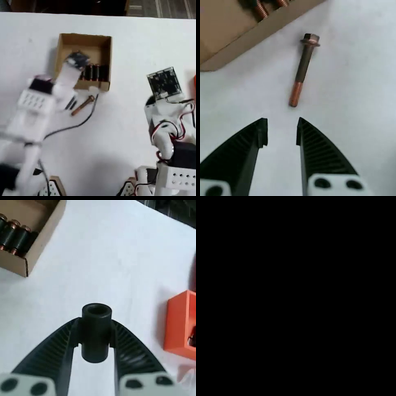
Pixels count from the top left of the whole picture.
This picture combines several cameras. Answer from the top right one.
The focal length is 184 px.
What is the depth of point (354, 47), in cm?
18.9
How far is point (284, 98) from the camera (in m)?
0.204
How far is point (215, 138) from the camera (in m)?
0.220
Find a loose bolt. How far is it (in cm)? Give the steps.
Position in the image: (304, 71)
Opposite edges: (290, 94), (313, 34)
Apparent size = sqrt((313 - 290)^2 + (94 - 34)^2) = 64 px
Real size ≈ 6.6 cm
Distance = focal length * real size / apparent size = 184 * 6.6 / 64 = 19.0 cm
